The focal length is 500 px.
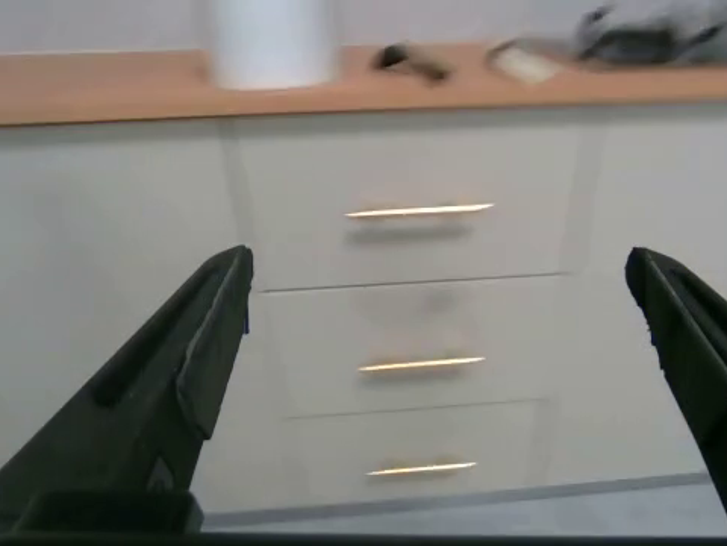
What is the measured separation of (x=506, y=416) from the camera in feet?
2.708

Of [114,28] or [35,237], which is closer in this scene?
[35,237]

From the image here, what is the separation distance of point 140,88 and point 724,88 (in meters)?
0.668

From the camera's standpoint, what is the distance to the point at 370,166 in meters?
0.580

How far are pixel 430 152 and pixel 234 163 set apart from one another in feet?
0.740

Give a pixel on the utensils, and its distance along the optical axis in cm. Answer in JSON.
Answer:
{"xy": [412, 61], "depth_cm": 63.5}

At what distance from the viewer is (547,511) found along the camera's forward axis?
0.907 meters

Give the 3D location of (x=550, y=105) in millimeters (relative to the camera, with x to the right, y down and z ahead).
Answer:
(214, -191, 545)

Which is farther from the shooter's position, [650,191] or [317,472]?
[317,472]

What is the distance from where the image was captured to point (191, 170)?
576 mm

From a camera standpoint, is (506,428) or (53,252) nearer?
(53,252)

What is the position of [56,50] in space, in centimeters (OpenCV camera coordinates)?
(-60.7, -44.2, 103.2)

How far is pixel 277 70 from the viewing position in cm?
53.4

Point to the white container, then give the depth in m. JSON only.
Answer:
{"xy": [270, 38], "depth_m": 0.519}

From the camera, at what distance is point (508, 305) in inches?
27.58

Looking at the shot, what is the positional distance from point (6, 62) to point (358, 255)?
657mm

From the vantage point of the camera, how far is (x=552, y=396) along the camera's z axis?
0.807m

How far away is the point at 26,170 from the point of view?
0.571 meters

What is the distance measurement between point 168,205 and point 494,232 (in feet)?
1.314
